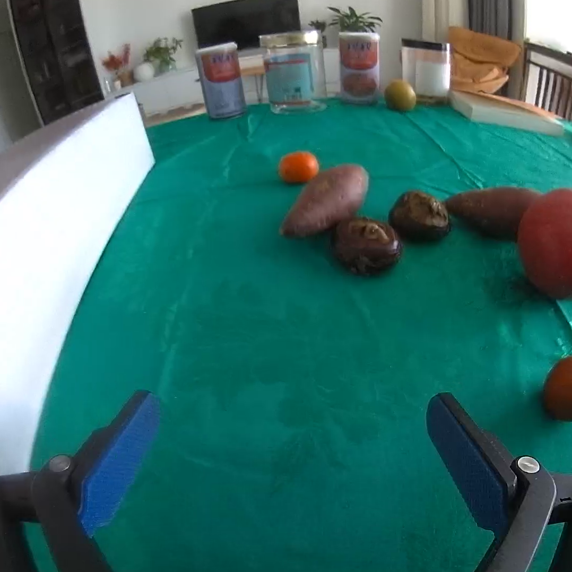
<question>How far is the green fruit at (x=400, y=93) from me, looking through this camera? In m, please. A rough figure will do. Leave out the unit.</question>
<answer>0.39</answer>
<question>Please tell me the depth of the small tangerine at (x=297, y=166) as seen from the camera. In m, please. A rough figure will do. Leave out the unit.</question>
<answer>0.26</answer>
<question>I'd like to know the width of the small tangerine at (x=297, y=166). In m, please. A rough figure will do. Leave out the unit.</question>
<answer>0.03</answer>
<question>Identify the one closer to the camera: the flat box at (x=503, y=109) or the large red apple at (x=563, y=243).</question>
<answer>large red apple</answer>
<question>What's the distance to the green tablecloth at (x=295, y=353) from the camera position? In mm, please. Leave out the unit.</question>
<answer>161</answer>
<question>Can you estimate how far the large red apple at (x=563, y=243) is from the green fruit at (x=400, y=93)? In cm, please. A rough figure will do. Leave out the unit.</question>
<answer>38</answer>
